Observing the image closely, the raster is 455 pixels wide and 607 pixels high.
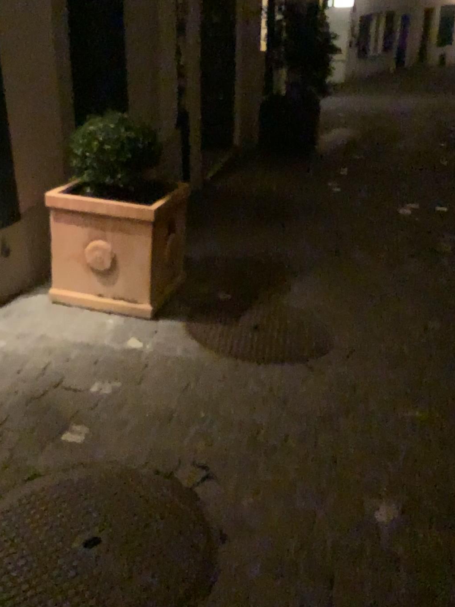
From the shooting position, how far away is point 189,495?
224 cm

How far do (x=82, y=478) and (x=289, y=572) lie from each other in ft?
2.43

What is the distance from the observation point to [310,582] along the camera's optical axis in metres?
1.92

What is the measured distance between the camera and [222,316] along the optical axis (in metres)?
3.54

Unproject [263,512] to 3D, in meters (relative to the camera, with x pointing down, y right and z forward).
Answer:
(0.63, 0.11, 2.18)

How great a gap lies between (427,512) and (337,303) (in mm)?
1704

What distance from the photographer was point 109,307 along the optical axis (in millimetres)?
3462

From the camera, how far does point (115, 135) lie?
3.36 metres

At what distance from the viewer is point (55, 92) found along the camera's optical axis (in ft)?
12.9

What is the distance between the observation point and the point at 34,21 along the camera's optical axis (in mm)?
3627

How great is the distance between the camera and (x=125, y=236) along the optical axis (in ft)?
11.1

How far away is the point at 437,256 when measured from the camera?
4.63 metres

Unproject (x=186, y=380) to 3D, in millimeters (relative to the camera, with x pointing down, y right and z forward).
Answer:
(313, -168, 2914)

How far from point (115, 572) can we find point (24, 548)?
0.89 ft

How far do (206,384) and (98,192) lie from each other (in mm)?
1089

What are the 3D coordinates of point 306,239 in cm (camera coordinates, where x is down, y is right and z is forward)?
(-42, 53, 483)

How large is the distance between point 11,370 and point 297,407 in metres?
1.16

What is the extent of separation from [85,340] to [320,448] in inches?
47.8
